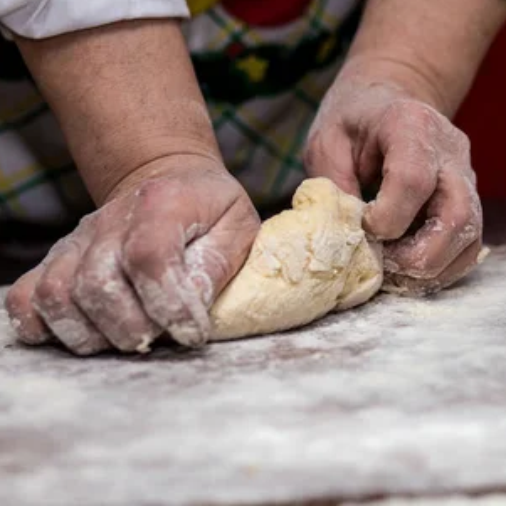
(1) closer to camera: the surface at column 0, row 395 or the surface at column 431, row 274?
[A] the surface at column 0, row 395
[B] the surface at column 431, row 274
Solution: A
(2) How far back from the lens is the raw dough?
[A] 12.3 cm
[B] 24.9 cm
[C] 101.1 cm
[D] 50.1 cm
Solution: C
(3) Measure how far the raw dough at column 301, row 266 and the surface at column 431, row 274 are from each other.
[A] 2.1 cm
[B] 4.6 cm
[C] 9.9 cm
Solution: C
